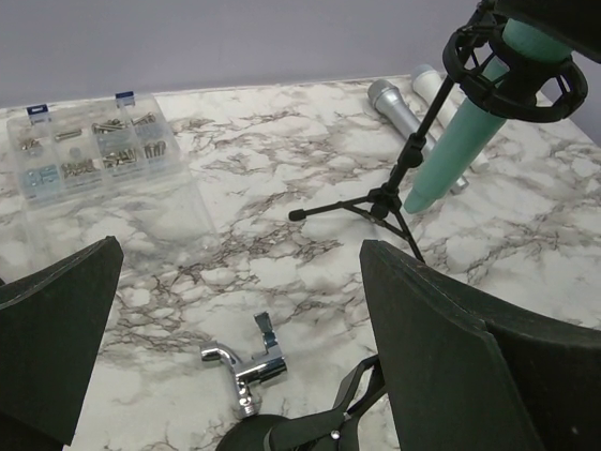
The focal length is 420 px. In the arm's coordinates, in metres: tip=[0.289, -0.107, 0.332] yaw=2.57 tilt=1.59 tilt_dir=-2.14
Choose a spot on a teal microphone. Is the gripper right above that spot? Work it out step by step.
Teal microphone: at (474, 126)
Spot straight below the gripper: (208, 440)
Gap right in the image ≈ 0.178 m
Gap up in the image ≈ 0.165 m
Image right, in the arm's axes = (cos(yaw), sin(yaw)) = (cos(2.57), sin(2.57)) = (-0.841, 0.541)
Image up, in the arm's axes = (-sin(yaw), cos(yaw)) = (-0.541, -0.841)
Move = gap right × image right + gap up × image up = 0.178 × (-0.841, 0.541) + 0.165 × (-0.541, -0.841) = (-0.239, -0.042) m
Goal = tip + move = (0.289, -0.107) + (-0.239, -0.042) = (0.050, -0.149) m
Length of the move = √((-0.239)² + (-0.042)²) = 0.243 m
Lined up (within 0.02 m)? 0.243 ≥ 0.02, so no
